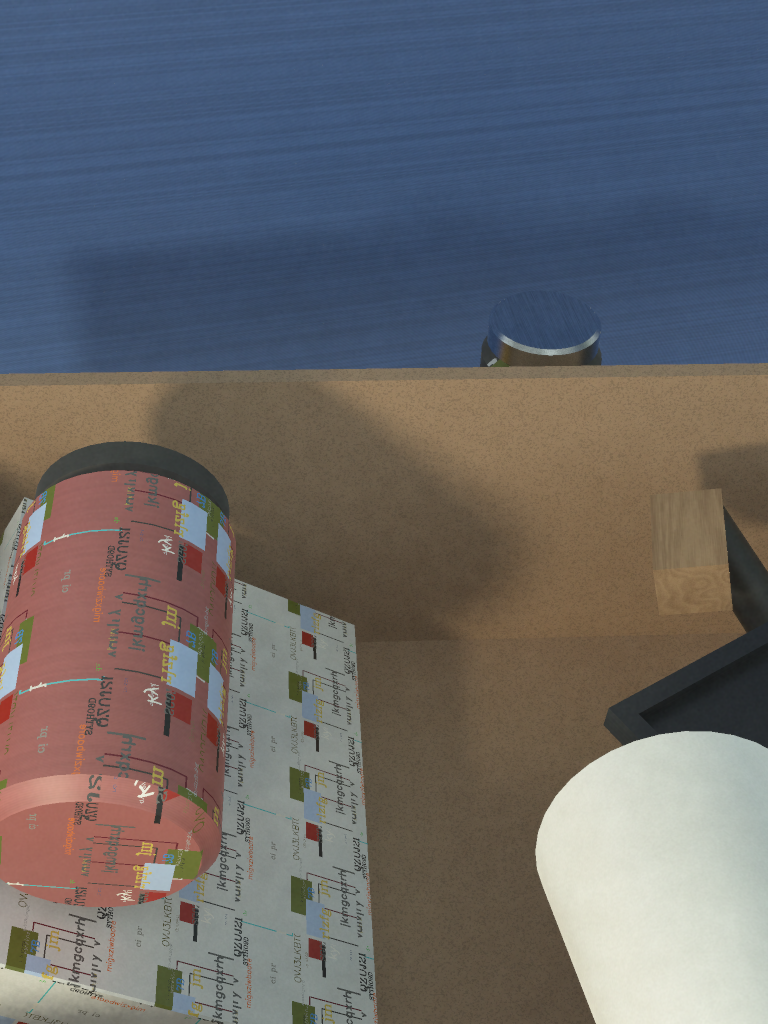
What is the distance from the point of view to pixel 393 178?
0.857 metres

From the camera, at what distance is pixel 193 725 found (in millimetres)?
476

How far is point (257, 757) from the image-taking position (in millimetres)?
600

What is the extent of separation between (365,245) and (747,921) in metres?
0.569

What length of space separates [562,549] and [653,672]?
84 mm

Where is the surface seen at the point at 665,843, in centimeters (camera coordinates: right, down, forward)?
(8.1, 9.5, 41.9)

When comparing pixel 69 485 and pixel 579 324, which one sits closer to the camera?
pixel 69 485

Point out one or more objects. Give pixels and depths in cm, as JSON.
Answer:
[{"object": "block", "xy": [690, 552], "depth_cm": 59.9}]

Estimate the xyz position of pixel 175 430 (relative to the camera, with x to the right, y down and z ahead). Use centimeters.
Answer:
(-9.4, -3.7, 65.6)

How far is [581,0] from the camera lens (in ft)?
2.670

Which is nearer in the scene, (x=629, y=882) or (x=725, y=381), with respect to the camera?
(x=629, y=882)

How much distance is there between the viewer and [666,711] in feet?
1.812

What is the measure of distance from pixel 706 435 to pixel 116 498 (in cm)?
29.1

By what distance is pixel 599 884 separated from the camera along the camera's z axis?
1.396 ft

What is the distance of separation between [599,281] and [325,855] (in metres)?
0.490

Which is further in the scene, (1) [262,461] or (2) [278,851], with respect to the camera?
(1) [262,461]

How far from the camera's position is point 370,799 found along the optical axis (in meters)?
0.679

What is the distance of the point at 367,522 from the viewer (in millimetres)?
699
